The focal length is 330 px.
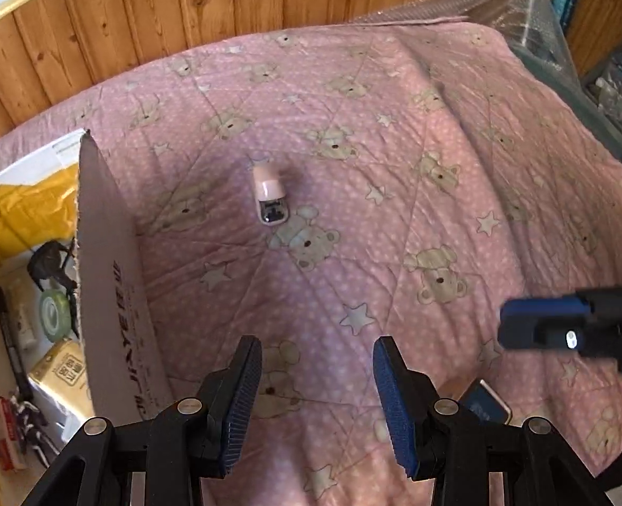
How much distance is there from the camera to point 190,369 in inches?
9.10

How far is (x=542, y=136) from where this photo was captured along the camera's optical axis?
1.376 feet

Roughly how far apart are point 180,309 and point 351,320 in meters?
0.143

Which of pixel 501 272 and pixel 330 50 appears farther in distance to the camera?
pixel 330 50

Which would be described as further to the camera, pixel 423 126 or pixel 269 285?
pixel 423 126

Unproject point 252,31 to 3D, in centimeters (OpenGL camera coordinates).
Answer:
(-11.0, 40.9, -49.8)

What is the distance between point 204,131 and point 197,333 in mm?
243

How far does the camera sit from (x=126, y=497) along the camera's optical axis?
0.053 metres

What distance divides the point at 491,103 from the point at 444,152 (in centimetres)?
20.4

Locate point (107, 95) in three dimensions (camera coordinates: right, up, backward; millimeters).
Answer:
(-324, 252, -402)

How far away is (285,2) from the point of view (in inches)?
18.43

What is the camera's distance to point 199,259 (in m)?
0.278

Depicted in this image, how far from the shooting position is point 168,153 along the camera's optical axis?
34.0 centimetres

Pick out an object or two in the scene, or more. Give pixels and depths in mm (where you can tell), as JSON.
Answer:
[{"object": "marker", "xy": [10, 338]}, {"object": "yellow packet", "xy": [63, 370], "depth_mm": 184}, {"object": "cardboard box", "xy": [118, 291], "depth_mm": 187}, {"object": "bear-print quilt", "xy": [424, 227], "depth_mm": 307}, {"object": "tape roll", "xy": [52, 314], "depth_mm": 218}]

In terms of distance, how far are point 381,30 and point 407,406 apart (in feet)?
2.240

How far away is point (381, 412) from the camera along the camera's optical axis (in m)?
0.223

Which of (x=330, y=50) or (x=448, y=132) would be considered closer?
(x=448, y=132)

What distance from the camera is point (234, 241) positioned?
0.948ft
